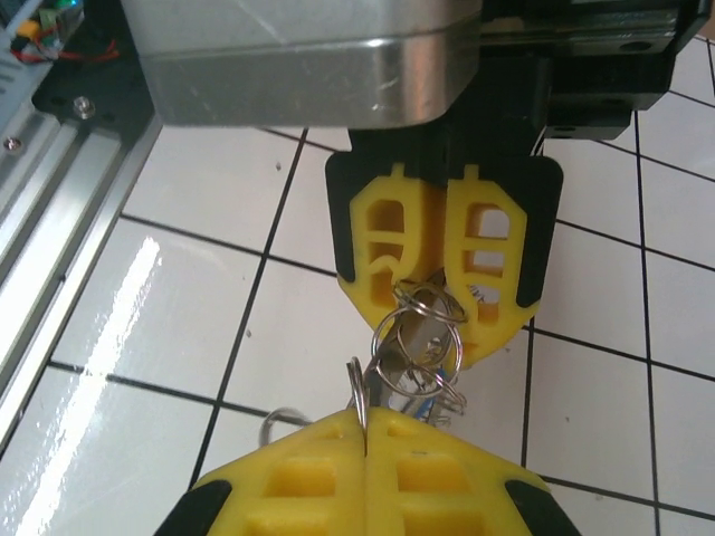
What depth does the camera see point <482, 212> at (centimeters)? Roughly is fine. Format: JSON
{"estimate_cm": 11}

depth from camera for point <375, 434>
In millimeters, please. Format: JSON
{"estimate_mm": 77}

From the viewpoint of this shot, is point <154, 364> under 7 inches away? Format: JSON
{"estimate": false}

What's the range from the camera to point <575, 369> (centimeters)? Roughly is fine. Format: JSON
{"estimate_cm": 32}

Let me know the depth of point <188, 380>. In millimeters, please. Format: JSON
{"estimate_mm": 263}

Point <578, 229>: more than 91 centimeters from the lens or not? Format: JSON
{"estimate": false}

